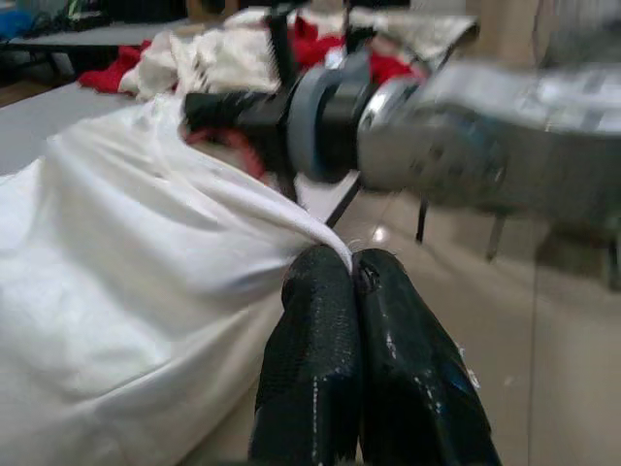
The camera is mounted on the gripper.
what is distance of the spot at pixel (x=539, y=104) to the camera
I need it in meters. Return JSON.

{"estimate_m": 0.16}

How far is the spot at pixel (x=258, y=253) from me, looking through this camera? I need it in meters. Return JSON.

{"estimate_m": 0.10}

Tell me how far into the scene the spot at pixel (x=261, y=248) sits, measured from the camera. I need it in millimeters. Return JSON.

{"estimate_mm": 104}

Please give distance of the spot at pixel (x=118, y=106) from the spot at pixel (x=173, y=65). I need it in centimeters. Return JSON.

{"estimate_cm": 13}

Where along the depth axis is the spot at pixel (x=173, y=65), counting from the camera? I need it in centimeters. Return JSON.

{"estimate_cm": 60}

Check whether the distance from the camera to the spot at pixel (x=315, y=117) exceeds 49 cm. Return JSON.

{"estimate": false}

